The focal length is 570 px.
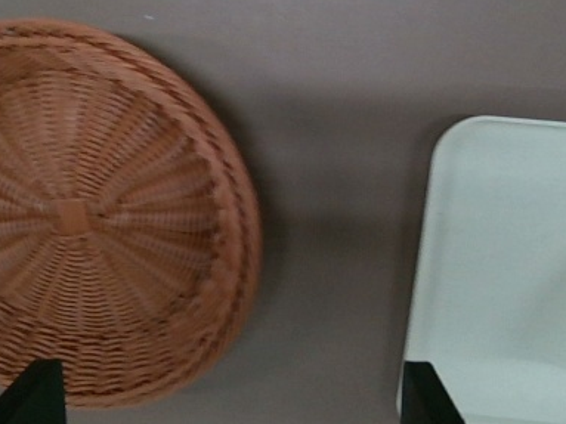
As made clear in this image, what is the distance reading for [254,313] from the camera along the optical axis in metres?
0.468

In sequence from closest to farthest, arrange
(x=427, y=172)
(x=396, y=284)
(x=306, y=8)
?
(x=306, y=8)
(x=427, y=172)
(x=396, y=284)

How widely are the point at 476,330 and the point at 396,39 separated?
23.1cm

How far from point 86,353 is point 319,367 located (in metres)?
0.191

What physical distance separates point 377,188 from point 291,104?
3.48 inches

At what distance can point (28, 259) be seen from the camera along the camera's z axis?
461 millimetres

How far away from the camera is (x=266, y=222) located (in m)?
0.440

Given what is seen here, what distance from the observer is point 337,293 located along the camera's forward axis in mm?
454

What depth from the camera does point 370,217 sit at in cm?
43.1

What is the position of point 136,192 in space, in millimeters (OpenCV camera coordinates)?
(-110, -15, 432)

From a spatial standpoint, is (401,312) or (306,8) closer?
(306,8)

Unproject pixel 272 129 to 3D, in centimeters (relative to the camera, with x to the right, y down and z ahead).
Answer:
(-0.8, -6.1, 41.7)

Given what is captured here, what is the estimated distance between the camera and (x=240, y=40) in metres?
0.399

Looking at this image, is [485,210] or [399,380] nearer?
[485,210]

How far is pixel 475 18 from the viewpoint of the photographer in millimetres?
378

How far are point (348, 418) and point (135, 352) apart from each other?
0.186 metres

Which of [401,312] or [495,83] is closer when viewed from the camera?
[495,83]

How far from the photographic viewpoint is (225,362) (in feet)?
1.593

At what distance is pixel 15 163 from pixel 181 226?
13.7 centimetres

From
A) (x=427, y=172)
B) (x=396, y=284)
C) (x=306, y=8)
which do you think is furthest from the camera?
(x=396, y=284)

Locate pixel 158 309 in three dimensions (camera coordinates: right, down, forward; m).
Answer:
(-0.099, 0.077, 0.461)

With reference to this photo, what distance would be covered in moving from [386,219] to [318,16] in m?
0.155

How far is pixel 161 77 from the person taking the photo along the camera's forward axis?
0.355 m
